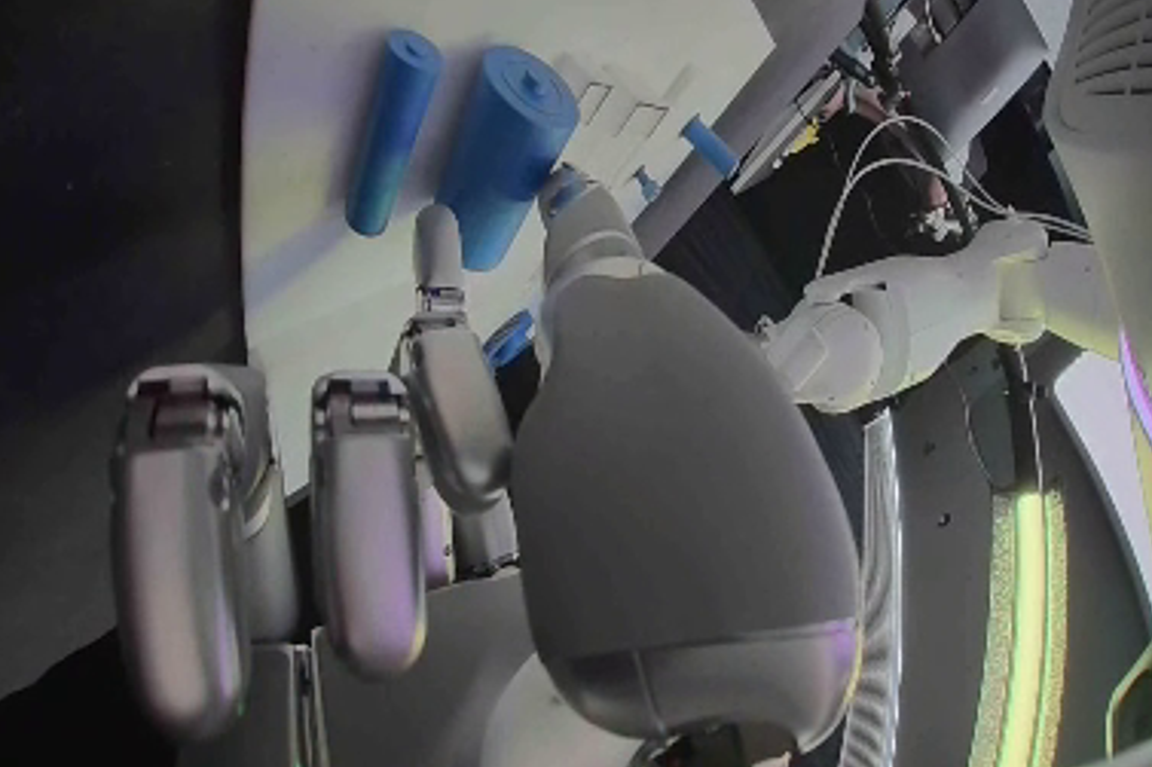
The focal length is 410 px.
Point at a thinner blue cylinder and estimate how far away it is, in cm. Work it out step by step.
Position in the image: (392, 126)
Opposite edges: (370, 237), (416, 34)
Size in pixels = √((416 − 370)² + (237 − 34)²) = 208 px
True size ≈ 4.8 cm
Distance from the camera = focal length × true size / size in pixels = 410 × 4.8 / 208 = 9.5 cm
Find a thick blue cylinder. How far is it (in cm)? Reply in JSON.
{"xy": [502, 148], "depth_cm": 11.0}
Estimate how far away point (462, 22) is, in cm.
9.8
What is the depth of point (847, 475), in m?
2.06
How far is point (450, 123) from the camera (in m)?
0.13
